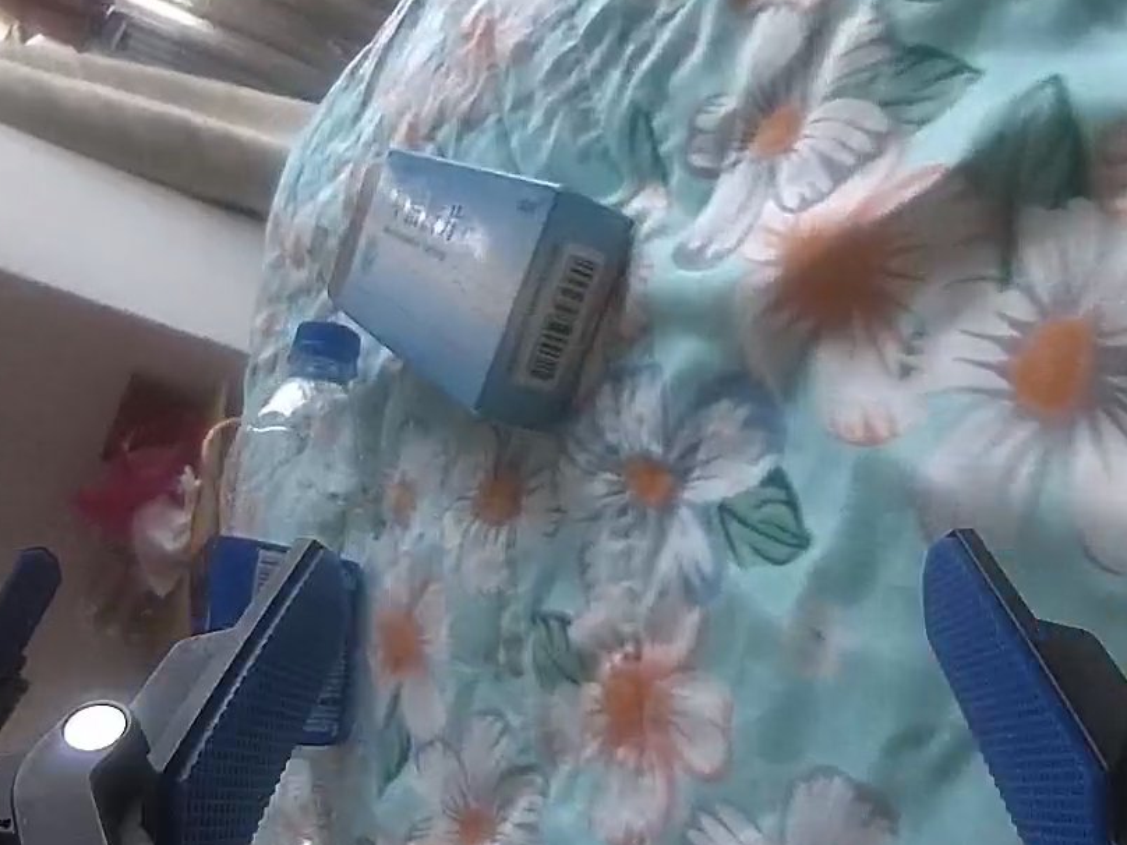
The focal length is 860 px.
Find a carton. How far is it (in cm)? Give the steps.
Location: (484, 286)
Endpoints: (441, 391), (513, 174)
Size in the image = √((513 - 441)² + (391 - 174)²) = 229 px
True size ≈ 6.7 cm
Depth = focal length × true size / size in the image = 860 × 6.7 / 229 = 25.2 cm
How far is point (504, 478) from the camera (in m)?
0.255
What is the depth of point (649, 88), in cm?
24.4
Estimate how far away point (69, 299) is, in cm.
108.6
